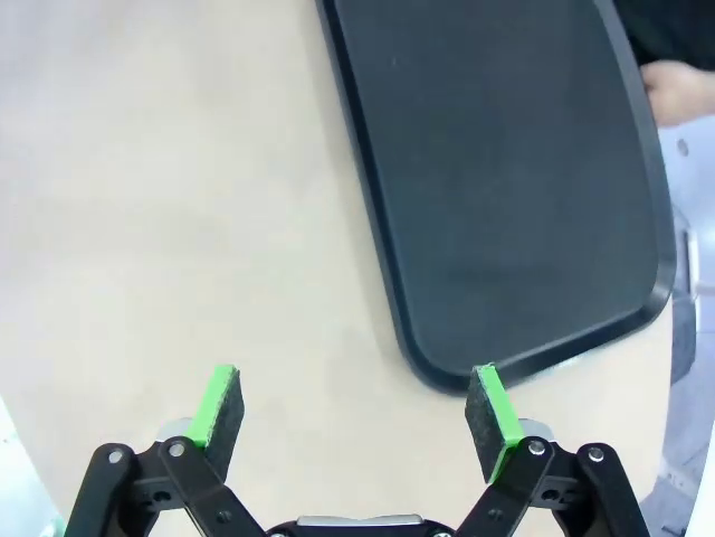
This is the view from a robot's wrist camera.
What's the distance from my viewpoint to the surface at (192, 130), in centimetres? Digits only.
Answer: 23
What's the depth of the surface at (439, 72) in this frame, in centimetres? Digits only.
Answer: 24
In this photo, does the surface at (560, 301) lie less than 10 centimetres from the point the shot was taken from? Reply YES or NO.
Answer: NO.
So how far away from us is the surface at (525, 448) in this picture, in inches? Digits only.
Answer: 4
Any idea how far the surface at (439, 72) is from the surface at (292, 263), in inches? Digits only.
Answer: 6
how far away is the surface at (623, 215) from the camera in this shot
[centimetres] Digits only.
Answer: 28
